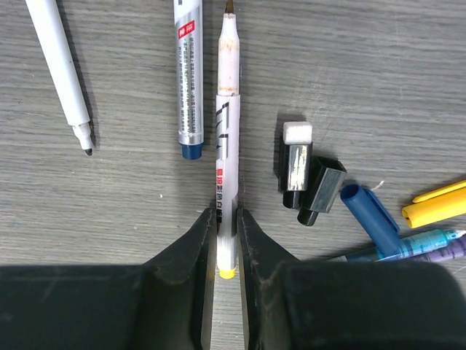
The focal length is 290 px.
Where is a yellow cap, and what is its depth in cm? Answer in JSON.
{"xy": [444, 203], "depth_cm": 13.6}
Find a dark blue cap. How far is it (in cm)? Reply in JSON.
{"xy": [365, 205], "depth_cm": 13.5}
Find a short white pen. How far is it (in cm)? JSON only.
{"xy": [227, 101], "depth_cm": 11.6}
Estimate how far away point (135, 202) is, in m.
0.149
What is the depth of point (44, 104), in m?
0.126
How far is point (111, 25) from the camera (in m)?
0.111
